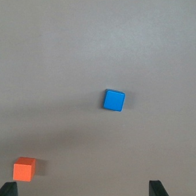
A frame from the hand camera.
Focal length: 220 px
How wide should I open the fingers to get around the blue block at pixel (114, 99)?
~54 millimetres
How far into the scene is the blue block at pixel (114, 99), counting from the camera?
~600 millimetres
